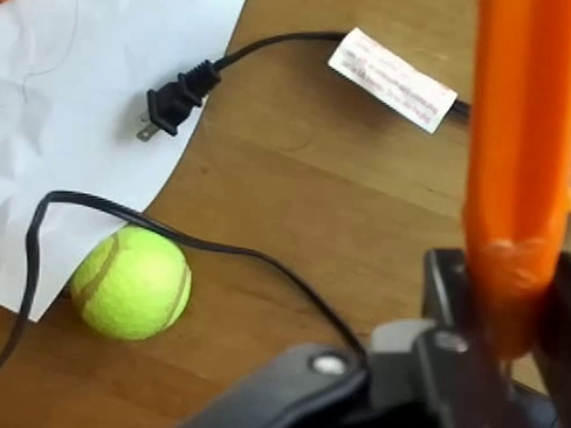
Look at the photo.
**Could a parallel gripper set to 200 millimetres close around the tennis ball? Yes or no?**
yes

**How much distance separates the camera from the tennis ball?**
Depth: 449 millimetres.

